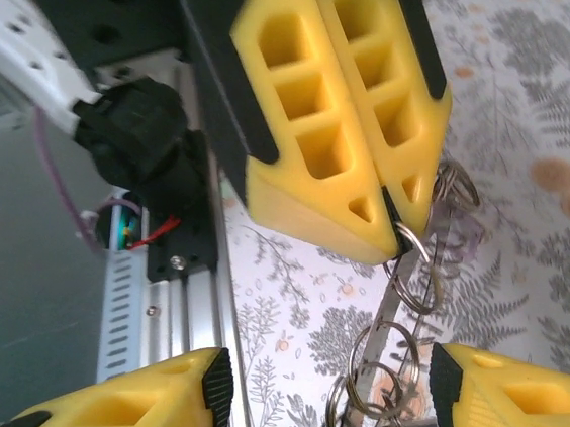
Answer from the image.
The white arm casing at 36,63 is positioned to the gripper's left.
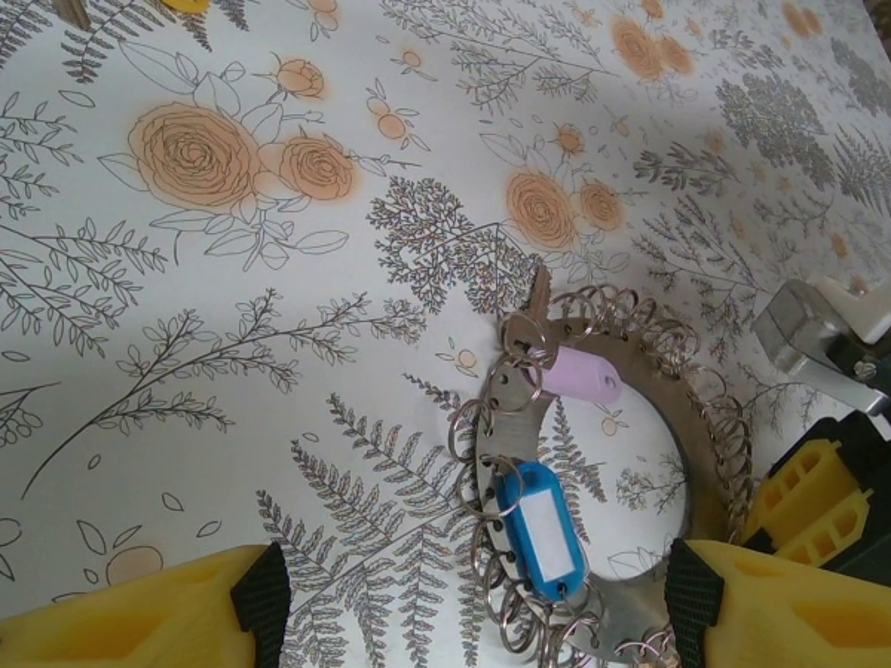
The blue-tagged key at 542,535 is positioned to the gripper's right.
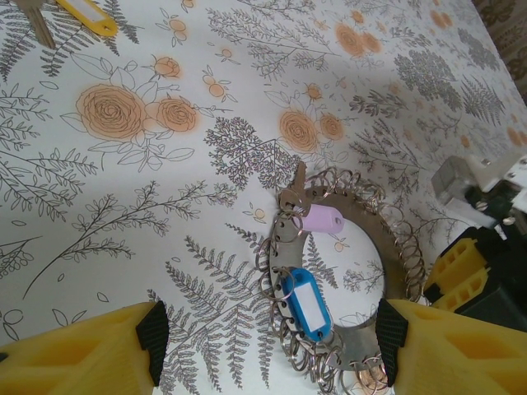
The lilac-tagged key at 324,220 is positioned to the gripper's right.
